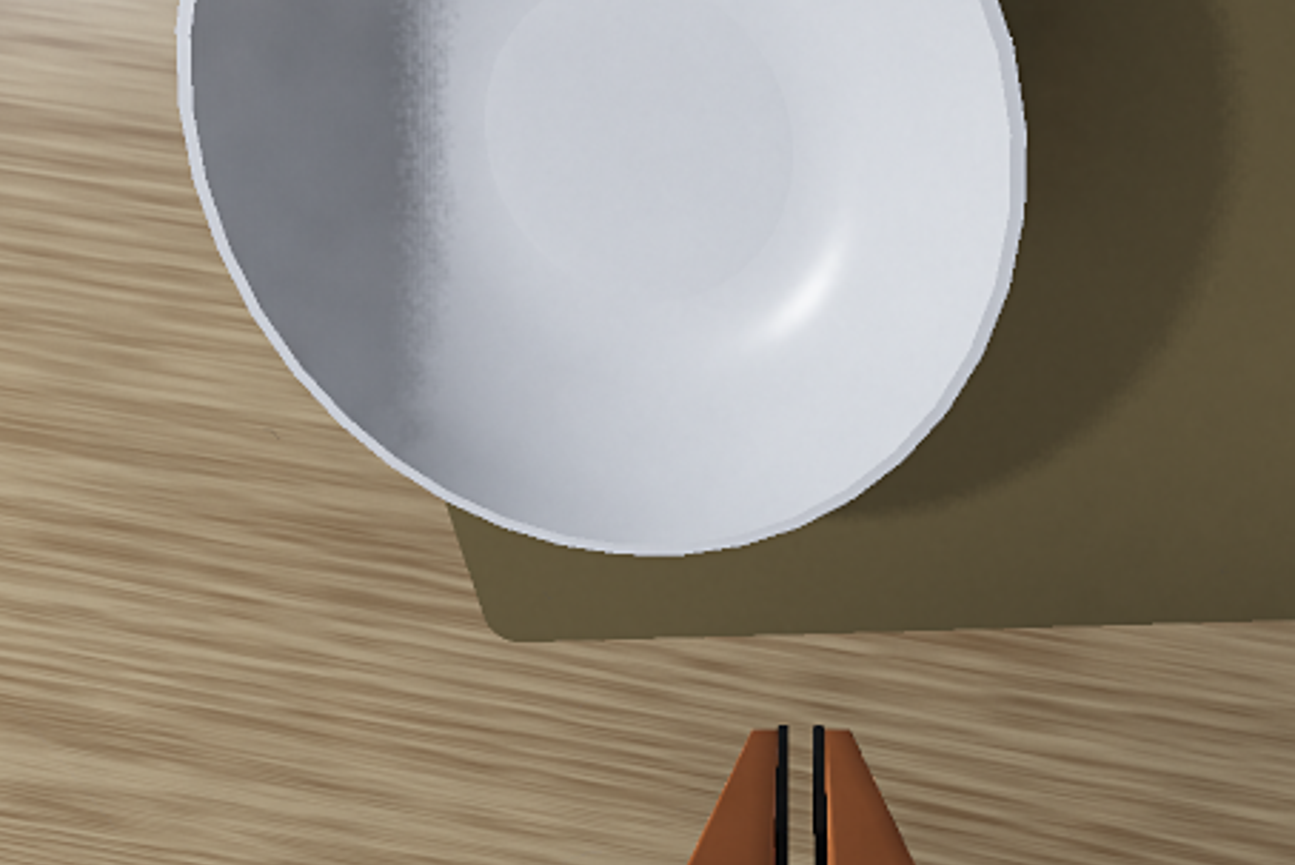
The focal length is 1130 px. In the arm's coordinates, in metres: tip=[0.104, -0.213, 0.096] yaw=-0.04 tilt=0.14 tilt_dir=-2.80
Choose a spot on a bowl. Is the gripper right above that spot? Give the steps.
Bowl: pixel (603, 124)
Spot straight below the gripper: (876, 343)
Offset right in the image ≈ -0.068 m
Offset up in the image ≈ 0.044 m
Image right, in the arm's axes = (cos(yaw), sin(yaw)) = (cos(-0.04), sin(-0.04)) = (0.999, -0.040)
Image up, in the arm's axes = (-sin(yaw), cos(yaw)) = (0.040, 0.999)
Move = offset right × image right + offset up × image up = -0.068 × (0.999, -0.040) + 0.044 × (0.040, 0.999) = (-0.066, 0.047) m
New position = tip + move = (0.104, -0.213) + (-0.066, 0.047) = (0.038, -0.166) m
Distance to move = √((-0.066)² + 0.047²) = 0.081 m
Lined up (within 0.02 m)? 0.081 ≥ 0.02, so no
